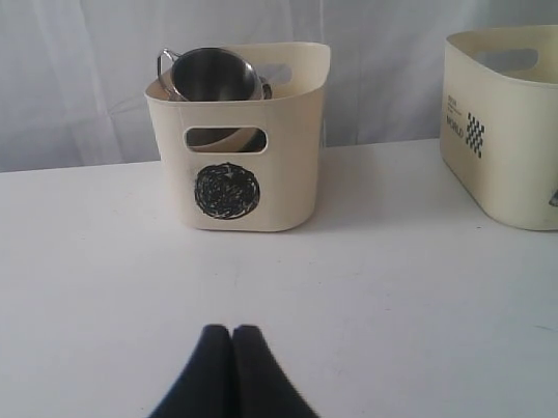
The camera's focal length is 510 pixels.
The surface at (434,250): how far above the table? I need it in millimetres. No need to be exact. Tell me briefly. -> Its height is 0 mm.
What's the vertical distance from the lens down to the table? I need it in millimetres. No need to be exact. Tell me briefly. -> It's 266 mm up.
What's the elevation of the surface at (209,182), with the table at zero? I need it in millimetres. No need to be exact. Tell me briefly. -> Its height is 63 mm.
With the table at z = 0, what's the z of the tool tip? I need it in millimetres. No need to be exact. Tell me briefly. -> The tips are 180 mm up.
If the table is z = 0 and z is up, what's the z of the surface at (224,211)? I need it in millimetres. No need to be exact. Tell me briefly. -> Its height is 30 mm.
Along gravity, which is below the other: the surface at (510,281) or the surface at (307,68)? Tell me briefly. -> It's the surface at (510,281).
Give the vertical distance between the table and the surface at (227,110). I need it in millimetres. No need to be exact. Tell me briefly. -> Its height is 137 mm.
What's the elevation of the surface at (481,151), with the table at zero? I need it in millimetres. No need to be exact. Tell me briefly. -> It's 64 mm up.
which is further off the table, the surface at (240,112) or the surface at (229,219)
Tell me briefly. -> The surface at (240,112) is higher.
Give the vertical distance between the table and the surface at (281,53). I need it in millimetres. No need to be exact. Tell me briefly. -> It's 136 mm up.
